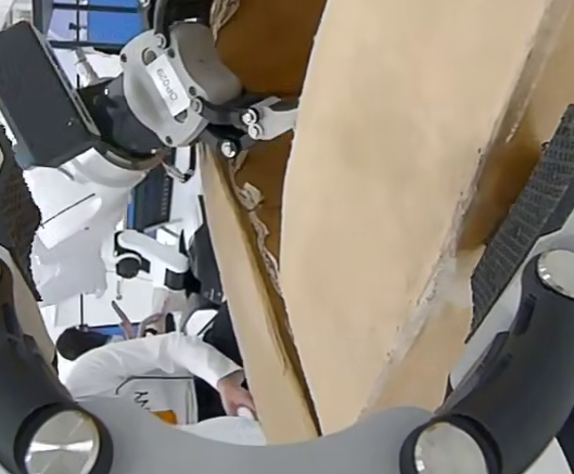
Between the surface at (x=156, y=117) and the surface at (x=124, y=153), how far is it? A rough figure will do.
Just about 5 cm.
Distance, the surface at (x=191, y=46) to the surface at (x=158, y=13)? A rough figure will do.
~3 cm
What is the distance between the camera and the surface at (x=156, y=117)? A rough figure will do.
Looks like 32 cm.
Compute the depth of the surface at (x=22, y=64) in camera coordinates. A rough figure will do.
Around 25 cm.
